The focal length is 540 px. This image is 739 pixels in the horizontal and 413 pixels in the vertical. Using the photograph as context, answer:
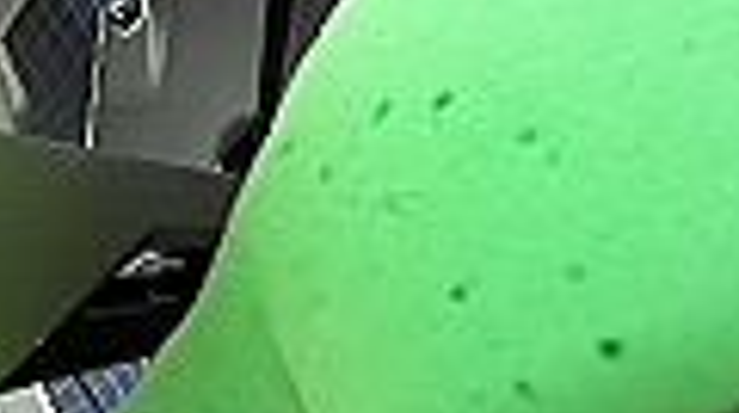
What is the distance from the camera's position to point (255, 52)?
0.507 meters

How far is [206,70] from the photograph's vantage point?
0.527 meters

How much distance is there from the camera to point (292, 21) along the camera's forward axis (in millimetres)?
538

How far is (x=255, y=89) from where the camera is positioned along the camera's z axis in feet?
1.650

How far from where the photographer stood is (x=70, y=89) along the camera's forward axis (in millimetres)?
901

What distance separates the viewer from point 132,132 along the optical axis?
0.559 m

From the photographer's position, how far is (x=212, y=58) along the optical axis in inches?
20.72

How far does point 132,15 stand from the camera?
55.9 cm

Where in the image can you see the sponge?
(520,218)
